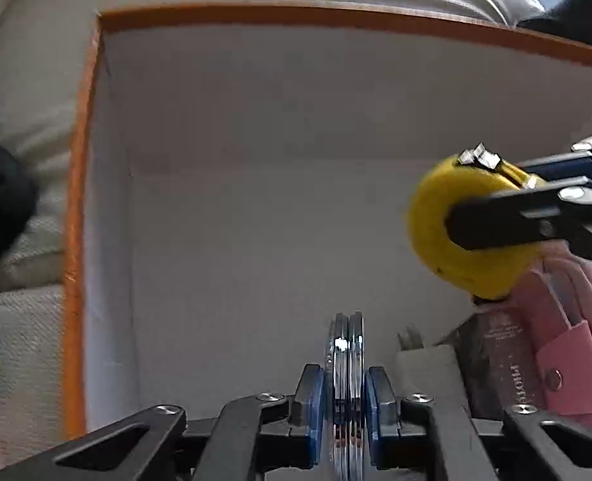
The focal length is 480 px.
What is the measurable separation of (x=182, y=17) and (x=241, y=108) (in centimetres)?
5.9

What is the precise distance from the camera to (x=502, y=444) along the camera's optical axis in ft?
0.26

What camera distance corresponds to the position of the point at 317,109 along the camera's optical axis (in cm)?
22.5

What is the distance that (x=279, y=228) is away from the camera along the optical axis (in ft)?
0.80

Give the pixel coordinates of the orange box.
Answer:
(84,219)

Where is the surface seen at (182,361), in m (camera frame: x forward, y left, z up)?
(0.209, 0.052, -0.054)

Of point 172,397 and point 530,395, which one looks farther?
point 172,397

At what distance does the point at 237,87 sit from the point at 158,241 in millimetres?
85

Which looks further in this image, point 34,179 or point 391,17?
point 34,179

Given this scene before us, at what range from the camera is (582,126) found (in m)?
0.24

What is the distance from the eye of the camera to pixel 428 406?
0.09 meters

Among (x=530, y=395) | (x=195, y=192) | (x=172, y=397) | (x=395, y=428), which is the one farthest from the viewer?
(x=195, y=192)

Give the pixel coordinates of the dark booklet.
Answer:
(499, 361)

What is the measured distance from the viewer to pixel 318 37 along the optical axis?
185 millimetres

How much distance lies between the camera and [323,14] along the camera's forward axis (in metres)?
0.17

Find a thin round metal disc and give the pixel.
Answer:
[341,347]

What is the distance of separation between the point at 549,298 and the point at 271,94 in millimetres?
147

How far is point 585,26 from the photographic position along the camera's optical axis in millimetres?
365

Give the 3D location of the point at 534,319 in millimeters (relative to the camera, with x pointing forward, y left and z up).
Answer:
(176, -96, -32)

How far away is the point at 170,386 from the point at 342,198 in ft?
0.42
